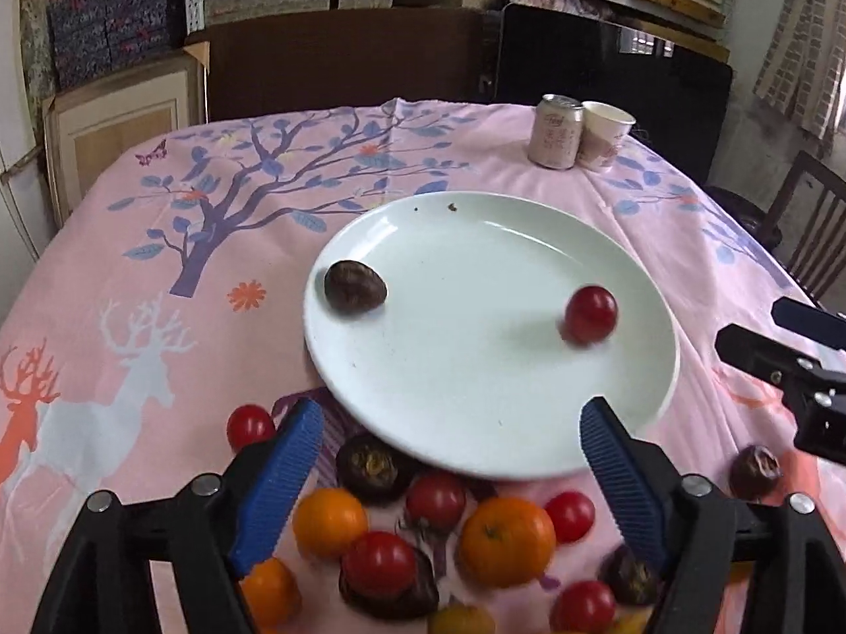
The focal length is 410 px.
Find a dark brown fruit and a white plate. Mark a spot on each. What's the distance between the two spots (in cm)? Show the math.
Dark brown fruit: pixel (355, 289), depth ≈ 26.0 cm
White plate: pixel (461, 372), depth ≈ 25.3 cm
Offset across the image ≈ 8.7 cm
Depth offset = 26.0 − 25.3 = 0.7 cm
Straight-line distance = √(offset across the image² + depth offset²) = √(8.7² + 0.7²) = 8.7 cm
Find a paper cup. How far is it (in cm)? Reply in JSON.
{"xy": [608, 125], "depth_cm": 46.1}
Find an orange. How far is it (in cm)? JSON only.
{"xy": [330, 518], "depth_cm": 15.5}
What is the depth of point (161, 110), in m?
0.866
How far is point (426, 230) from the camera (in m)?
0.343
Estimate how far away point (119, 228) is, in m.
0.330
